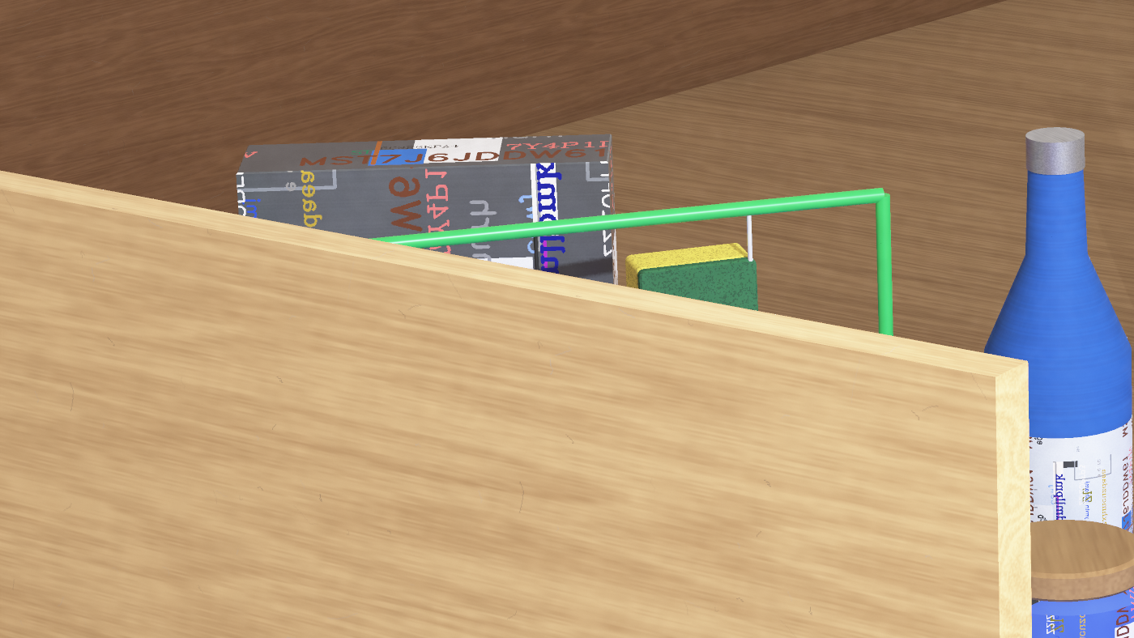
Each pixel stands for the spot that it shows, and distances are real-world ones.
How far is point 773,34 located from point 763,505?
5226mm

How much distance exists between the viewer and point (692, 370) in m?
1.624

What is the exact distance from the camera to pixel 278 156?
8.052 ft

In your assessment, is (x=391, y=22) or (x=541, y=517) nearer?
(x=541, y=517)

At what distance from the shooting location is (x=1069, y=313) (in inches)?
93.45

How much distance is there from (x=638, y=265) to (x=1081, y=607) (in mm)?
282

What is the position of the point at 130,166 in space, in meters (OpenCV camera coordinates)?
(-0.569, -0.199, 6.044)

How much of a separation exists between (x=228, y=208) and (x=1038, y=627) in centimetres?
394.8

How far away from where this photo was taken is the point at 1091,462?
2.387 m

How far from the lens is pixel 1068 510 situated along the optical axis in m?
2.393

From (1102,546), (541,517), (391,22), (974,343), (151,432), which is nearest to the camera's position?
(541,517)

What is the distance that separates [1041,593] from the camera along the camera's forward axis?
2.292m

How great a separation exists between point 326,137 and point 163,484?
447.2cm

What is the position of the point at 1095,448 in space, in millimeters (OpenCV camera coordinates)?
(272, 67, 2386)

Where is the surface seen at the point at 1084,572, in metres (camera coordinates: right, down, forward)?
(0.256, 0.125, 2.290)

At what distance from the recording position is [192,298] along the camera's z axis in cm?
176.9

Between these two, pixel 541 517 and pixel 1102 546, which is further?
pixel 1102 546

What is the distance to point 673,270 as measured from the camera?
2342 millimetres

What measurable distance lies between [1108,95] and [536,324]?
499.8 centimetres

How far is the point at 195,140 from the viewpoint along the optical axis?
6111 mm

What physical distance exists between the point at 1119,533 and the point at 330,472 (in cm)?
69.8

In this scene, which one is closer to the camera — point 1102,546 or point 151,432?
point 151,432

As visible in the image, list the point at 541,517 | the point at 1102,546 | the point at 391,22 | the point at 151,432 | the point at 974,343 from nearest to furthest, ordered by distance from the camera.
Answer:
the point at 541,517, the point at 151,432, the point at 1102,546, the point at 974,343, the point at 391,22
